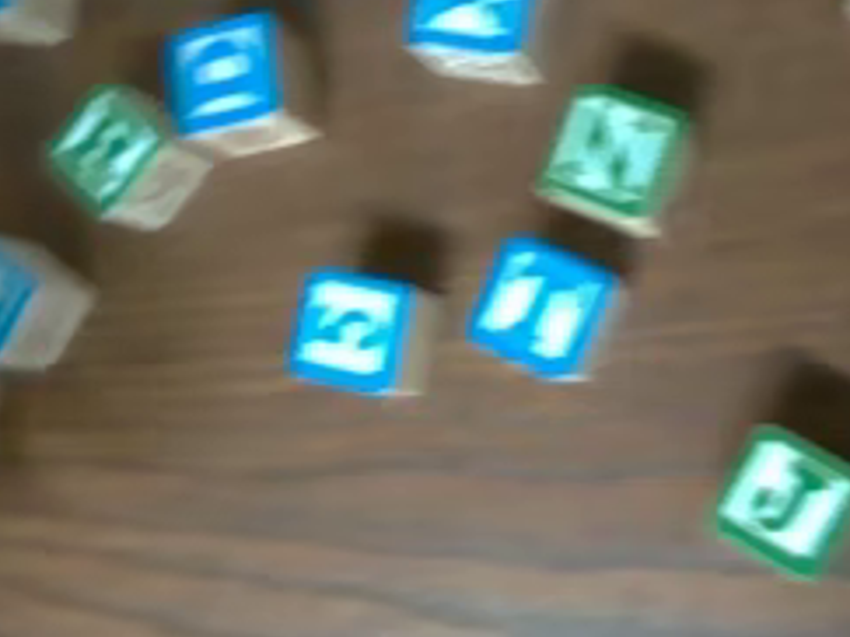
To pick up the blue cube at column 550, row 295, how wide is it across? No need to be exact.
about 3 centimeters

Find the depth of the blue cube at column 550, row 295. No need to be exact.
about 30 centimeters

